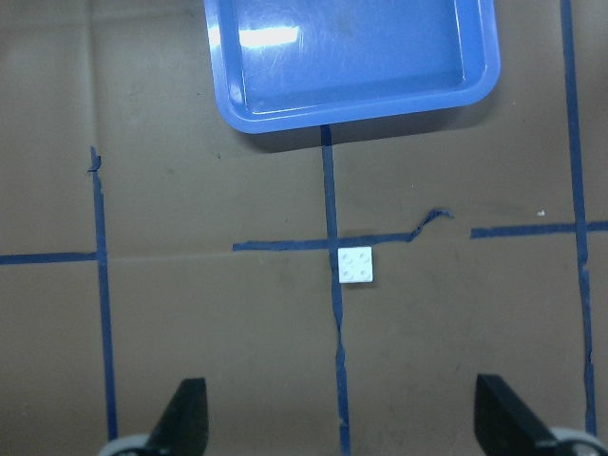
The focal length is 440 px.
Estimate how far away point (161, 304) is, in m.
0.45
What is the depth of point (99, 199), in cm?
45.5
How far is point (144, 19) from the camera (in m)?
0.45
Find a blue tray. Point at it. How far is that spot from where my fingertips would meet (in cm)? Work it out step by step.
Where the fingertips would meet: at (339, 390), depth ≈ 16.0 cm
Blue tray: at (296, 64), depth ≈ 44.1 cm
Ahead = object depth - fingertip depth = 44.1 - 16.0 = 28.1 cm
Right of the fingertips ≈ -2.4 cm
Down from the fingertips ≈ -22.1 cm
Distance = √(ahead² + right² + down²) = √(28.1² + (-2.4)² + (-22.1)²) = 35.8 cm
